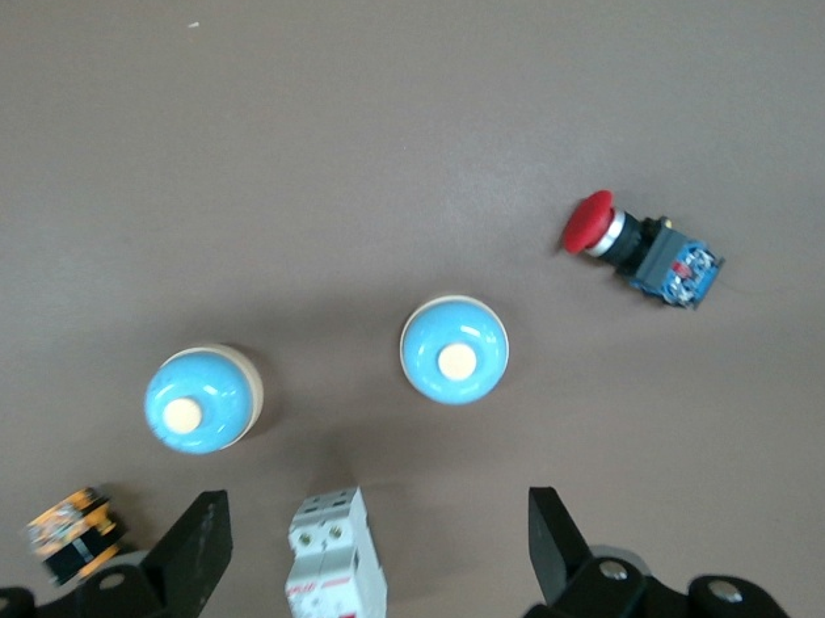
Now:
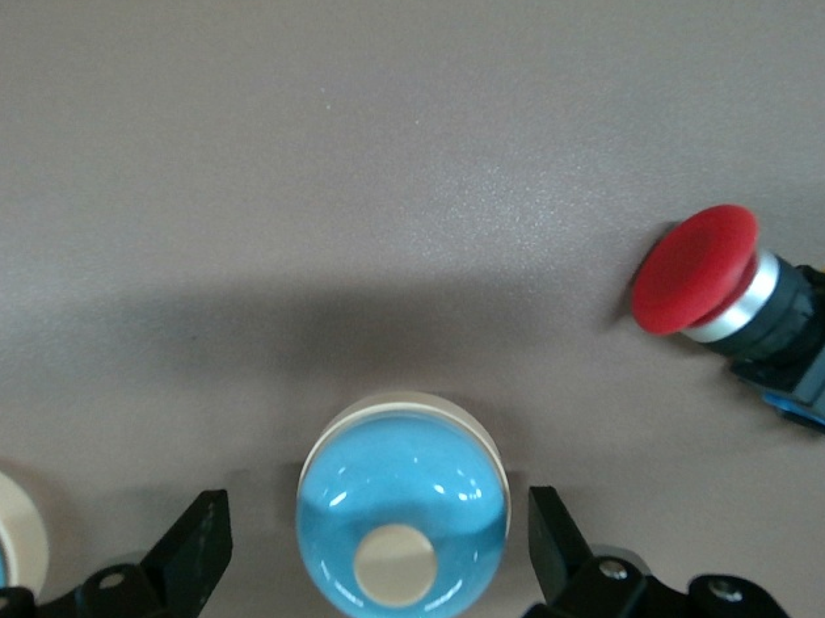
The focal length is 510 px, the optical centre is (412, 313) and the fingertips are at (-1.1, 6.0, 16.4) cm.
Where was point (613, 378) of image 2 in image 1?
[558, 280]
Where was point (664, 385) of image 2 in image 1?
[584, 282]
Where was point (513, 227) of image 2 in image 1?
[502, 205]
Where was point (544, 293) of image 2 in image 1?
[520, 238]
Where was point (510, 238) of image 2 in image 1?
[501, 211]
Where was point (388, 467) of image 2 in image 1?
[447, 323]
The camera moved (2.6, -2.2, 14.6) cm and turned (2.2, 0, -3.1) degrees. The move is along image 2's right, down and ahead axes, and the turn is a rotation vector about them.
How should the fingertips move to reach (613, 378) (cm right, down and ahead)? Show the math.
Match in image 1: (558, 280)
Lens distortion: small
Corrected for the turn = (558, 280) rotated by (-2.2, 0, 3.1) degrees = (559, 308)
Parallax in y = 308 − 378 = -70 px
Pixels from centre = 308 − 313 = -5 px
Depth = (focal length × move down − pixels from centre × move ahead) ÷ parallax = (510 × (-2.2) − (-5) × 14.6) ÷ (-70) = (-1122 − (-73)) ÷ (-70) = -1049 ÷ (-70) = 15.0 cm
Right of the camera = (x − centre x) × depth ÷ focal length = (613 − 412) × 15.0 ÷ 510 = 5.9 cm
Down from the camera = (y − centre y) × depth ÷ focal length = (378 − 313) × 15.0 ÷ 510 = 1.9 cm
Offset = (right, down, depth) − fingertips = (5.9, 1.9, 15.0) − (-1.1, 6.0, 16.4) = (7.0, -4.1, -1.4) cm
Between the fingers? no
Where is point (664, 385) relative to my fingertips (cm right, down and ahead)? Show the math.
Match in image 1: (584, 282)
Lens distortion: small
Corrected for the turn = (584, 282) rotated by (-2.2, 0, 3.1) degrees = (585, 311)
Parallax in x = 585 − 664 = -79 px
Pixels from centre = 585 − 412 = 173 px
Depth = (focal length × move right − pixels from centre × move ahead) ÷ parallax = (510 × 2.6 − 173 × 14.6) ÷ (-79) = (1326 − 2525.8) ÷ (-79) = -1199.8 ÷ (-79) = 15.2 cm
Right of the camera = (x − centre x) × depth ÷ focal length = (664 − 412) × 15.2 ÷ 510 = 7.5 cm
Down from the camera = (y − centre y) × depth ÷ focal length = (385 − 313) × 15.2 ÷ 510 = 2.1 cm
Offset = (right, down, depth) − fingertips = (7.5, 2.1, 15.2) − (-1.1, 6.0, 16.4) = (8.6, -3.9, -1.2) cm
Between the fingers? no
